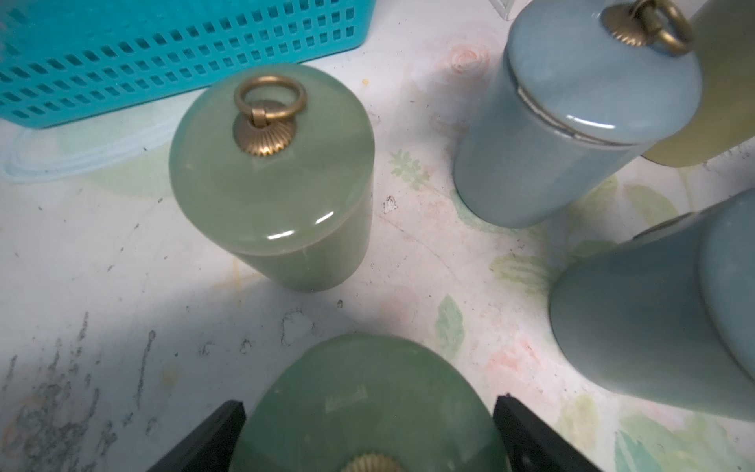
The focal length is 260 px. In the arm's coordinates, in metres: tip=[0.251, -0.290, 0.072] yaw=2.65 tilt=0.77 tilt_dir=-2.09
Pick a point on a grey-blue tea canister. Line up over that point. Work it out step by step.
Grey-blue tea canister: pixel (596, 87)
Spot straight below the gripper: (366, 379)
Error right in the image ≈ 0.083 m
Error up in the image ≈ 0.102 m
Image right, in the arm's axes = (cos(yaw), sin(yaw)) = (cos(2.65), sin(2.65)) = (-0.882, 0.472)
Image up, in the arm's axes = (-sin(yaw), cos(yaw)) = (-0.472, -0.882)
Move = error right × image right + error up × image up = 0.083 × (-0.882, 0.472) + 0.102 × (-0.472, -0.882) = (-0.121, -0.051) m
New position = tip + move = (0.251, -0.290) + (-0.121, -0.051) = (0.130, -0.341) m
Distance to move = √((-0.121)² + (-0.051)²) = 0.131 m
Lined up to begin with (within 0.02 m)? 0.131 ≥ 0.02, so no
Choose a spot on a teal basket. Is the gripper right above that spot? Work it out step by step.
Teal basket: pixel (92, 58)
Spot straight below the gripper: (366, 379)
Error right in the image ≈ -0.174 m
Error up in the image ≈ 0.181 m
Image right, in the arm's axes = (cos(yaw), sin(yaw)) = (cos(2.65), sin(2.65)) = (-0.882, 0.472)
Image up, in the arm's axes = (-sin(yaw), cos(yaw)) = (-0.472, -0.882)
Move = error right × image right + error up × image up = -0.174 × (-0.882, 0.472) + 0.181 × (-0.472, -0.882) = (0.068, -0.242) m
New position = tip + move = (0.251, -0.290) + (0.068, -0.242) = (0.319, -0.532) m
Distance to move = √(0.068² + (-0.242)²) = 0.251 m
Lined up (within 0.02 m)? 0.251 ≥ 0.02, so no
